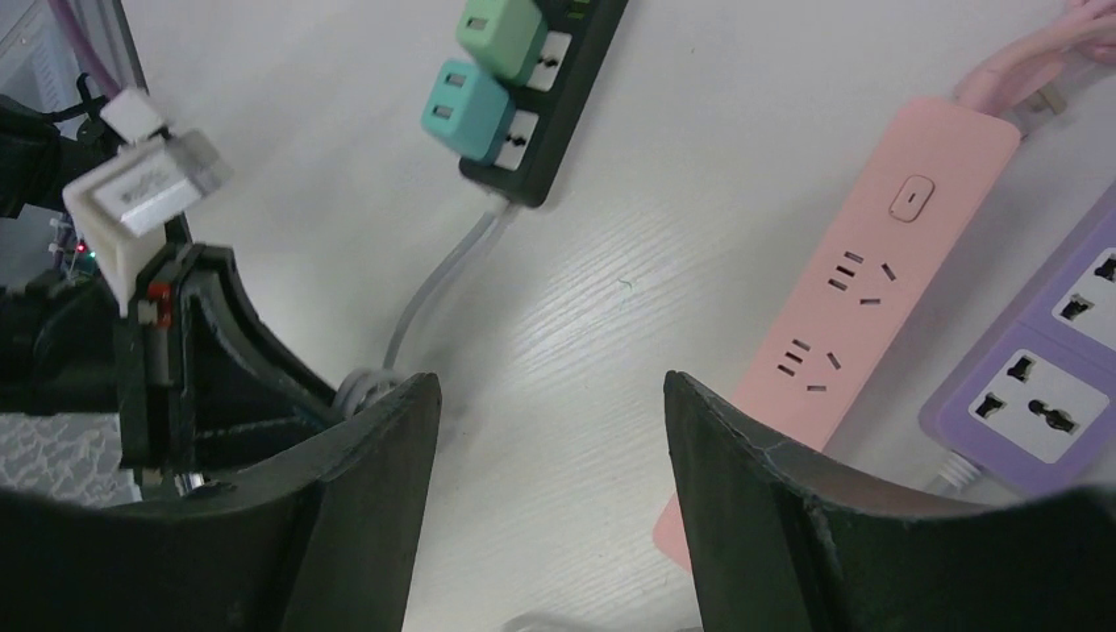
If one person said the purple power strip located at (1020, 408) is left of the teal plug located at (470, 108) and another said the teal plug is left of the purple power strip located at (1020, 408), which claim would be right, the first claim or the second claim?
the second claim
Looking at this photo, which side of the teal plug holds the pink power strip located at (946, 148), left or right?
right
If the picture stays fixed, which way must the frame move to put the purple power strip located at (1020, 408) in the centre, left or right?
right
